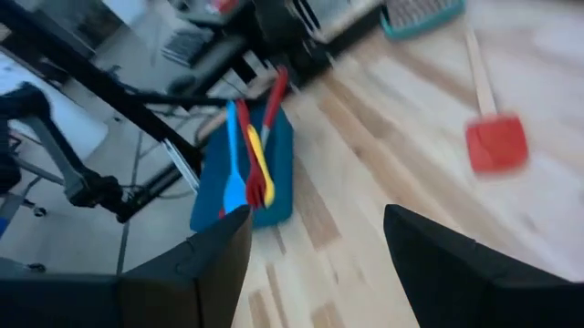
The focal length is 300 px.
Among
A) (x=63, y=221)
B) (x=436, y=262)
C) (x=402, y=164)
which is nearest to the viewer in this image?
(x=436, y=262)

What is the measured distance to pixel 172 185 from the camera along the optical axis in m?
0.789

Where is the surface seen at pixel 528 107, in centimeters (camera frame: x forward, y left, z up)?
(38.9, -31.5, 7.6)

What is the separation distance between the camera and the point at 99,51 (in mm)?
4846

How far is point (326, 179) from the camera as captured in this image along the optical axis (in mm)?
508

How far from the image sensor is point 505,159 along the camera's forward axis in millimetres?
360

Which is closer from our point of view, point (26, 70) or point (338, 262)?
point (338, 262)

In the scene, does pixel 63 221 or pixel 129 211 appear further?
pixel 63 221

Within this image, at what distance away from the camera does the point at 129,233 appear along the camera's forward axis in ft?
7.891

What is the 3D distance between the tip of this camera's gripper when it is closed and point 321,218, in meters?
0.365

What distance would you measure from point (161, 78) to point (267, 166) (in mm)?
772

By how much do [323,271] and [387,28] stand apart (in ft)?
1.665

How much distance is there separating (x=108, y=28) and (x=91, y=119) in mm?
1843

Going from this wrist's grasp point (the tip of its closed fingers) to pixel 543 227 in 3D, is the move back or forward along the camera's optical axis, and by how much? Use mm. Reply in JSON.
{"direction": "forward", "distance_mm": 199}

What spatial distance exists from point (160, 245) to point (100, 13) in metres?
4.543

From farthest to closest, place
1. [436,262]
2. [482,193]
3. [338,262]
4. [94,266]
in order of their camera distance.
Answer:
[94,266], [338,262], [482,193], [436,262]

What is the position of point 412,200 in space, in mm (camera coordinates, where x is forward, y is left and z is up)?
(402, -165, -49)

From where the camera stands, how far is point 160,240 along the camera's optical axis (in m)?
2.120

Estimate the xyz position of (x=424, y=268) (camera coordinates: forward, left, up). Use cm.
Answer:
(7.9, -3.6, -2.8)

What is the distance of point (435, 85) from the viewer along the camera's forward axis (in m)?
0.495

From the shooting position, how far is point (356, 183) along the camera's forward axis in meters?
0.469

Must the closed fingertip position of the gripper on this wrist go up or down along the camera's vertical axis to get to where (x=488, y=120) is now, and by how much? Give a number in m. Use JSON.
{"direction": "up", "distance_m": 0.080}

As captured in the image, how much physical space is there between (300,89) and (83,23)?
18.233 feet

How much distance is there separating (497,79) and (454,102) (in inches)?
2.59

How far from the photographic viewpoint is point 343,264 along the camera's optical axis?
15.87 inches

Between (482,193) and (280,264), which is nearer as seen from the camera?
(482,193)

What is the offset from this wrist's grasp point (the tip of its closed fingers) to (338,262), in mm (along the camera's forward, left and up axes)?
(300, -55, -117)
